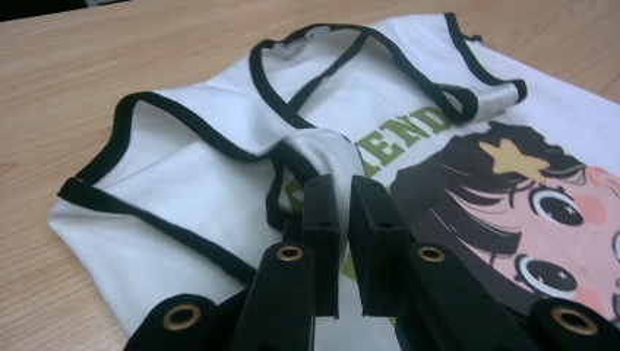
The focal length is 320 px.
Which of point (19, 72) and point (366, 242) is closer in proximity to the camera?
point (366, 242)

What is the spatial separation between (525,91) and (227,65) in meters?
0.206

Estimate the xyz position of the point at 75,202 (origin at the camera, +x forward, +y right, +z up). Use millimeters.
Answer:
(136, -101, -11)

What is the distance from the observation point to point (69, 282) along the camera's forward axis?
12.7 cm

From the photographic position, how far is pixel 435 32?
25.5 centimetres

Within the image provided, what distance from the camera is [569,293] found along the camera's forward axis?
5.17 inches

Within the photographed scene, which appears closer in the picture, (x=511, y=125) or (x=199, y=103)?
(x=199, y=103)

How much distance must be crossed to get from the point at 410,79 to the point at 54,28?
0.298 metres

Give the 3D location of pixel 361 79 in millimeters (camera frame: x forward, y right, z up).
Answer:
(230, 38, 70)

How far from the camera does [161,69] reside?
23.5 centimetres

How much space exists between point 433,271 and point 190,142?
0.479ft

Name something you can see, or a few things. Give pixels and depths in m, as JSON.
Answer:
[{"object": "neckline", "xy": [315, 44], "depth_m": 0.252}, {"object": "black-trimmed sleeve", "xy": [322, 149], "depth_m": 0.123}]

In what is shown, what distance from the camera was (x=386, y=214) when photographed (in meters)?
0.078

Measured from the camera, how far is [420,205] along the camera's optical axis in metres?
0.158

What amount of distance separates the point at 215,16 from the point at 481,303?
325 mm

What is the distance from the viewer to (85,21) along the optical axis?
28.1 cm

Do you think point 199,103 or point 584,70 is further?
point 584,70

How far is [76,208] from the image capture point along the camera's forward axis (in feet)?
0.451
